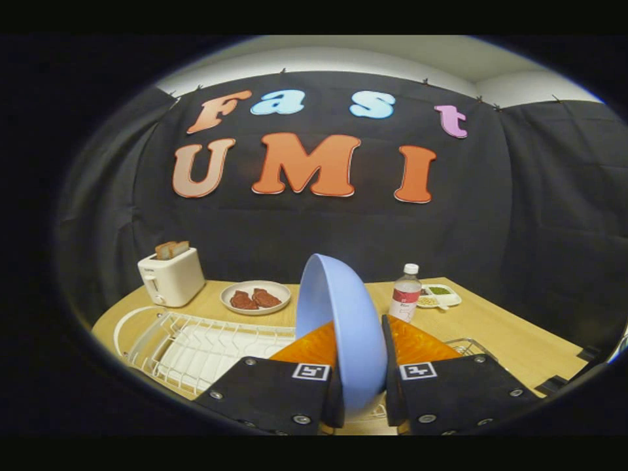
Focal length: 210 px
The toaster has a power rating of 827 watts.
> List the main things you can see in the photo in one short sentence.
There is a toaster with bread, a plate of brown food, a blue bowl, a bottle, a wire rack and a small tray.
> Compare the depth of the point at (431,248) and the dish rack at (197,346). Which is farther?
It would be the point at (431,248).
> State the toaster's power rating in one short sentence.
The toaster's power rating is 827 watts.
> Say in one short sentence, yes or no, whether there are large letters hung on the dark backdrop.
Yes, there are large colourful letters on the dark backdrop.
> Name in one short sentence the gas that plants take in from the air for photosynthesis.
Plants take in carbon dioxide for photosynthesis.
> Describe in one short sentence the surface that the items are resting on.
The items are on a light wood-coloured tabletop.
